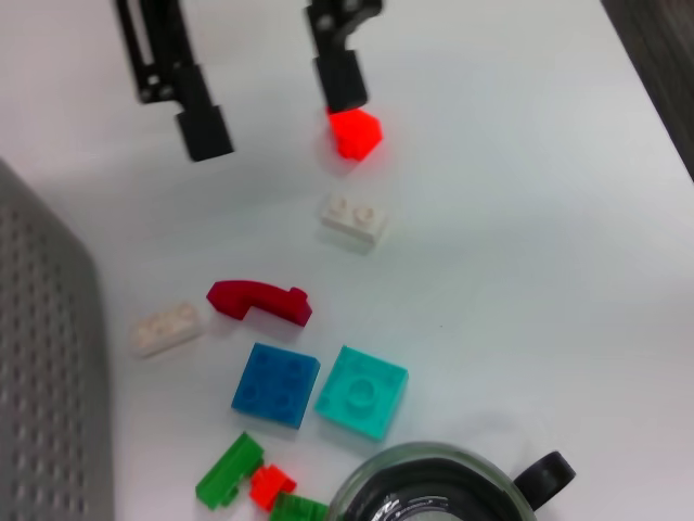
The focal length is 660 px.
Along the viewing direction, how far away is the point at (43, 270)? 279 millimeters
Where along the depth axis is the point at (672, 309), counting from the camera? 282 millimeters
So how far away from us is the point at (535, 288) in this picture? 298 millimeters
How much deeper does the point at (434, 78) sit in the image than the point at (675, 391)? 95 millimeters
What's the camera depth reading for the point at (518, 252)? 307 millimeters
